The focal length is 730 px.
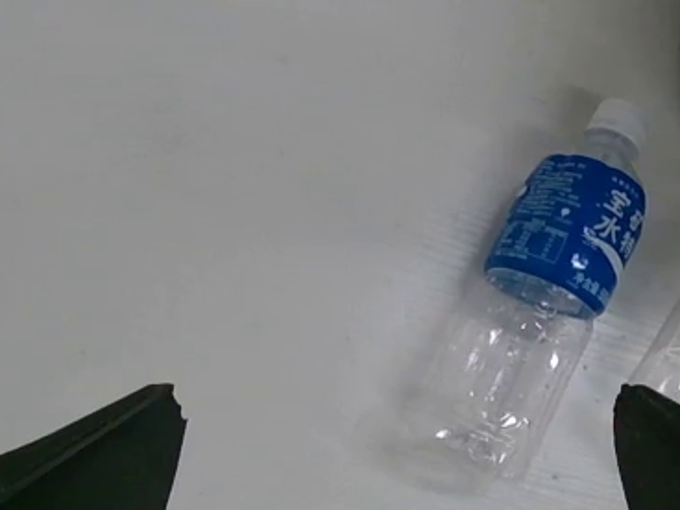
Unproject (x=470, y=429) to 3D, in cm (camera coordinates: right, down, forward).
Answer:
(7.1, 9.5, 38.1)

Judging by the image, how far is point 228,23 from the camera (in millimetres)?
432

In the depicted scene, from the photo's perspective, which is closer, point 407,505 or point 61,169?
point 407,505

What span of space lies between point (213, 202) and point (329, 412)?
13.1cm

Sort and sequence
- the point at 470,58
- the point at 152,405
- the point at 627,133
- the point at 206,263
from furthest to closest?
1. the point at 470,58
2. the point at 206,263
3. the point at 627,133
4. the point at 152,405

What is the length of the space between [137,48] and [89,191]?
3.36 inches

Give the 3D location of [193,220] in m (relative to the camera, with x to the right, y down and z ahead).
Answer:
(-0.078, -0.018, 0.406)

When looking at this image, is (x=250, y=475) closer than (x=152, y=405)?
No

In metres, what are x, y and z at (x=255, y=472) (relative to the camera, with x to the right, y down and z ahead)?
(-0.043, 0.114, 0.376)

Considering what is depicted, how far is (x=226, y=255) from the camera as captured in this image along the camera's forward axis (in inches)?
15.83

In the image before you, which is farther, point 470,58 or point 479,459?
point 470,58

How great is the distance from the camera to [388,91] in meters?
0.423

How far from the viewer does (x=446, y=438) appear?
14.94 inches

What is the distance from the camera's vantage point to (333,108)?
42.1cm

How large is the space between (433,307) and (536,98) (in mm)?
139

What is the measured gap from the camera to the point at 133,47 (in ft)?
1.406

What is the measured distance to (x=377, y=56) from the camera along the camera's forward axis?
16.86 inches

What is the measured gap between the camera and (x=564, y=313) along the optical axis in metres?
0.361

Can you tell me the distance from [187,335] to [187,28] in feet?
0.571

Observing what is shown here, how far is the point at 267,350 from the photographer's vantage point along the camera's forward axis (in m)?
0.391

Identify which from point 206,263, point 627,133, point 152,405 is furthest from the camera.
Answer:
point 206,263

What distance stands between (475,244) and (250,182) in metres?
0.129
